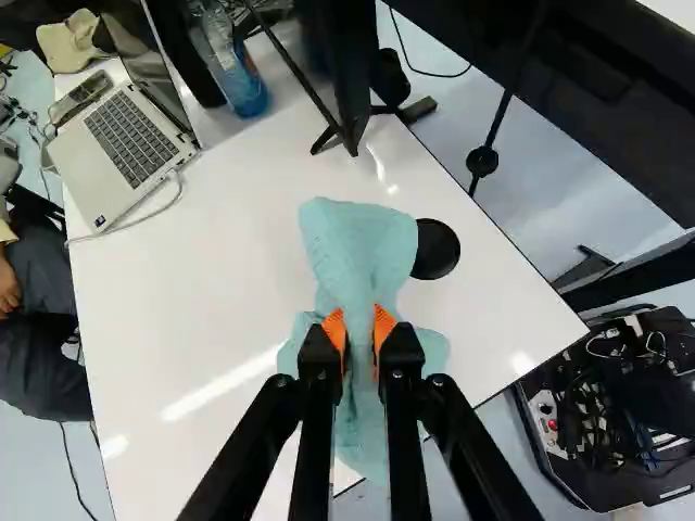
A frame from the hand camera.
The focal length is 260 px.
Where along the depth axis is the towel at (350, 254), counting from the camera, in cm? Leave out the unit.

16.4

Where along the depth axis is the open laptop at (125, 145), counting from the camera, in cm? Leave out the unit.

48.8

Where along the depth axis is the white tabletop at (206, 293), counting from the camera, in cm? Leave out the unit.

36.9

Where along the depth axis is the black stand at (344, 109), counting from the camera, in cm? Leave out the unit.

30.7

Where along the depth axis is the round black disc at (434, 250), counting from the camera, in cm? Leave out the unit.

34.1

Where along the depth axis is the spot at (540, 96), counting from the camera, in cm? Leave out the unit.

34.0

